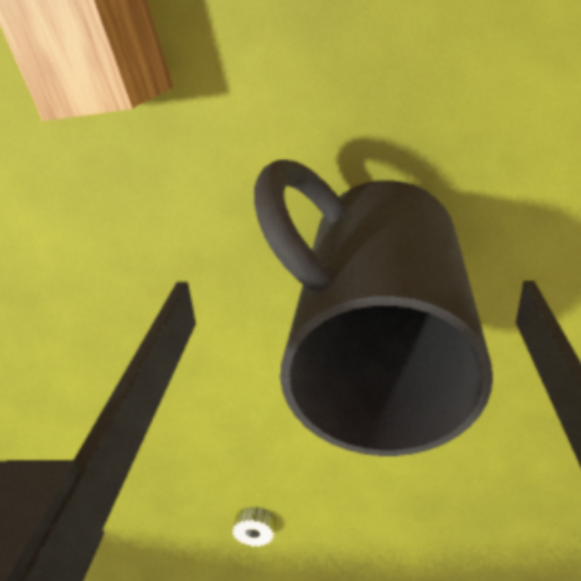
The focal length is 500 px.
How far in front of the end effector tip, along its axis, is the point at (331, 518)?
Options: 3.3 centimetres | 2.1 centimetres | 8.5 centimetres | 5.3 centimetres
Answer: 8.5 centimetres
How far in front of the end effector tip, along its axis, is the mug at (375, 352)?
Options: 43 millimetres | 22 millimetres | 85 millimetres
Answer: 43 millimetres
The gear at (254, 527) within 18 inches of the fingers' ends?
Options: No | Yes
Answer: Yes
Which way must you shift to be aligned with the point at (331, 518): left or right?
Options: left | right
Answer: left
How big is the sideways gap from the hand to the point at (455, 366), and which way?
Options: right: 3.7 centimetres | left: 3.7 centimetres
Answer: right: 3.7 centimetres
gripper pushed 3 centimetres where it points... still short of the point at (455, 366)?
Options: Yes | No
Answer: No
